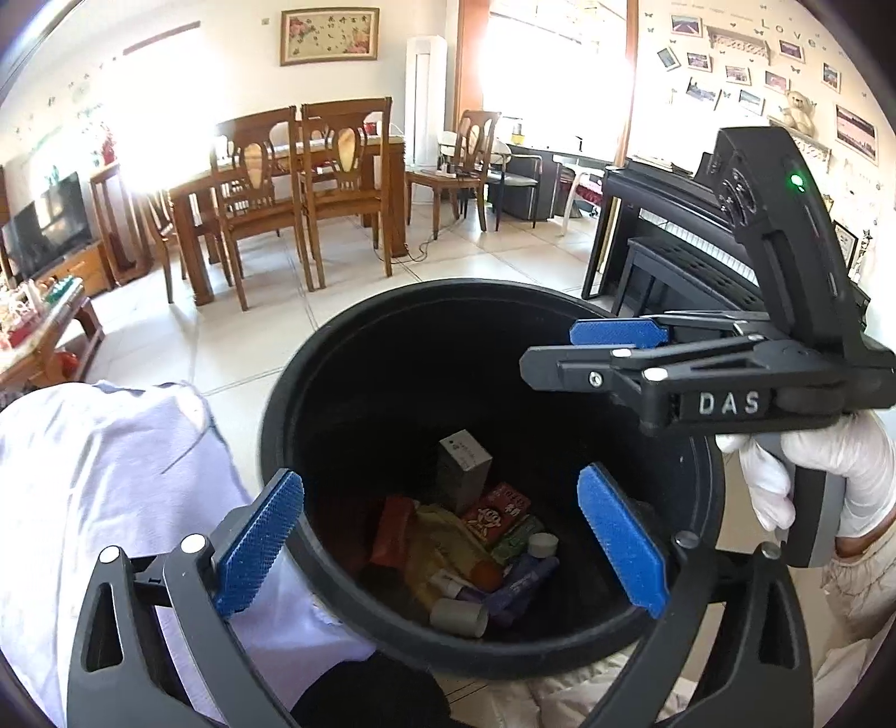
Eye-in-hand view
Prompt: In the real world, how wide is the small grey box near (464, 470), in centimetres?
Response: The small grey box near (464, 470): about 6.0cm.

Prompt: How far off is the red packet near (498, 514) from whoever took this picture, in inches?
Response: Somewhere near 16.0in.

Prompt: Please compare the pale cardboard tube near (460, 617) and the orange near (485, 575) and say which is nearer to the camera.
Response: The pale cardboard tube is closest.

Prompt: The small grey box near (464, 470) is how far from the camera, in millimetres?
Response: I'd estimate 354mm.

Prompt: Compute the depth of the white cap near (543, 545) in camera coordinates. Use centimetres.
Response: It's 37.1cm away.

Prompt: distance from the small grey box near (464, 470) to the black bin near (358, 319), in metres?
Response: Roughly 0.198m.

